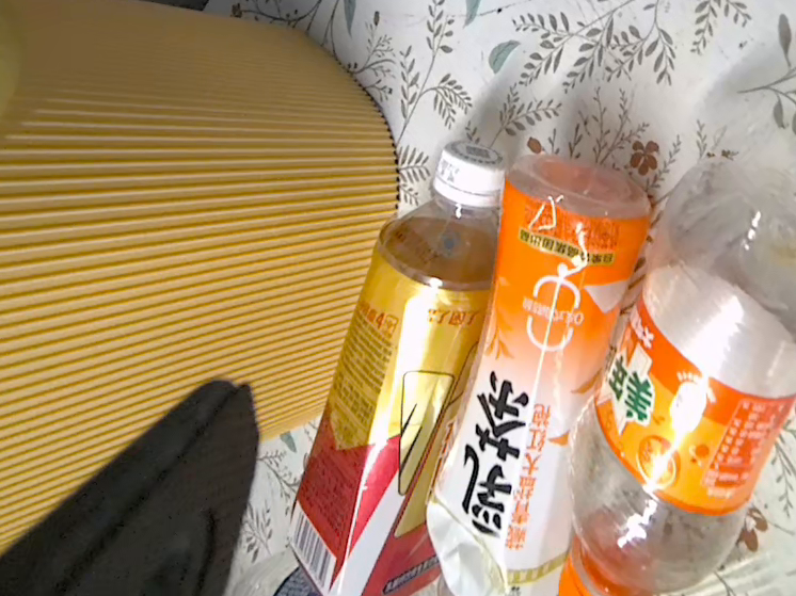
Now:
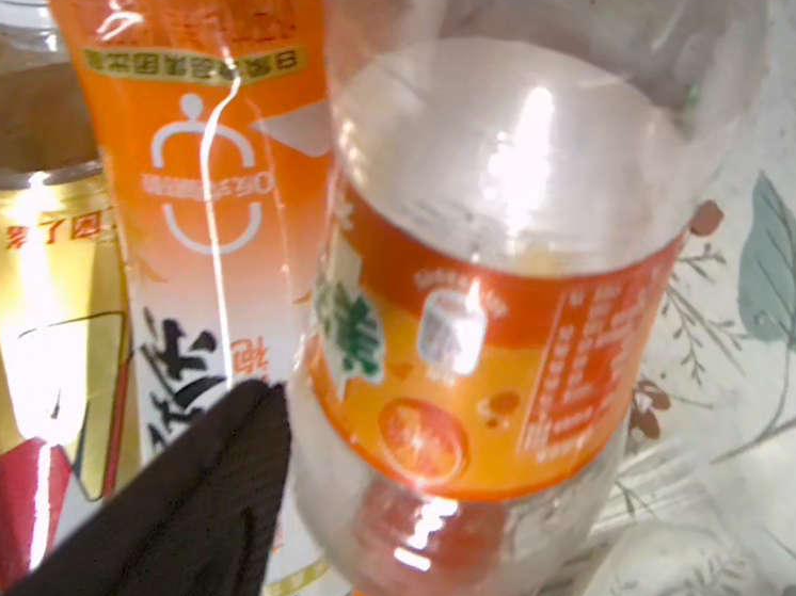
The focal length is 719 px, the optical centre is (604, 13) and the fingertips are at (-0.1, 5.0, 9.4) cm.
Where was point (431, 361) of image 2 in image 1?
[675, 418]
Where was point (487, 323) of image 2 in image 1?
[705, 404]
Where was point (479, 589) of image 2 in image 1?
[661, 567]
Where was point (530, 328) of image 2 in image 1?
[723, 414]
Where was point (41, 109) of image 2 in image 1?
[445, 244]
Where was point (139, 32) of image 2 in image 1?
[549, 228]
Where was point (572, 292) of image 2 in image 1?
[744, 401]
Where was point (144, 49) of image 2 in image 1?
[548, 236]
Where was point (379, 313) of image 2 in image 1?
[654, 389]
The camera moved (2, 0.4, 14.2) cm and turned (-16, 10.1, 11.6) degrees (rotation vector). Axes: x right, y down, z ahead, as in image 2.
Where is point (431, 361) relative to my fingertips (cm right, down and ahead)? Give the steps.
In image 1: (675, 418)
Lens distortion: small, but non-square pixels can throw off triangulation
Estimated depth ≈ 9.6 cm
Right of the camera ≈ -2.3 cm
Down from the camera ≈ 4.4 cm
Offset = (right, down, depth) - fingertips = (-2.3, 4.4, 9.6) - (-0.1, 5.0, 9.4) = (-2.2, -0.6, 0.2) cm
Between the fingers? maybe
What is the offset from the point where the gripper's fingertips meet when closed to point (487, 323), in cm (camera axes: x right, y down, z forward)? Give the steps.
In image 1: (705, 404)
Lens distortion: small, but non-square pixels can throw off triangulation
Estimated depth ≈ 9.3 cm
Right of the camera ≈ -1.5 cm
Down from the camera ≈ 3.8 cm
Offset = (right, down, depth) - fingertips = (-1.5, 3.8, 9.3) - (-0.1, 5.0, 9.4) = (-1.4, -1.2, -0.1) cm
Between the fingers? maybe
